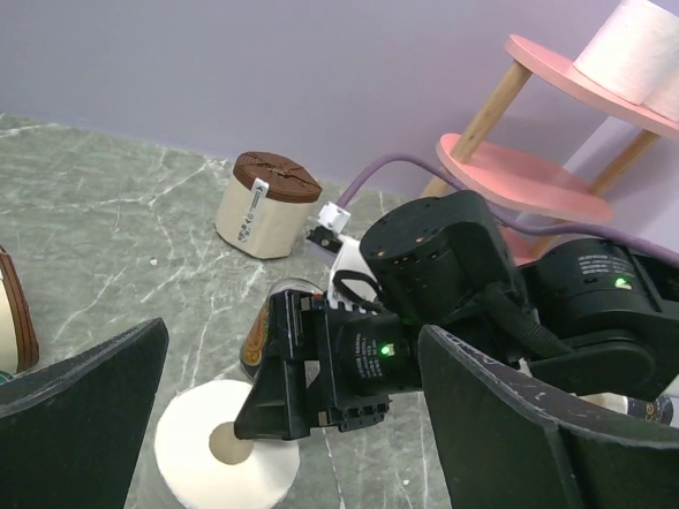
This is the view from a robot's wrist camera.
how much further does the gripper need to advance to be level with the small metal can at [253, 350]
168 mm
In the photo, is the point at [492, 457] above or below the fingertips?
below
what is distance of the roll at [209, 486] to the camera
315 mm
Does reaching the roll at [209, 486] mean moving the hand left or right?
left
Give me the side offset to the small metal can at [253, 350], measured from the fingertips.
56 mm to the left
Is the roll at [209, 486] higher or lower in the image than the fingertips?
lower
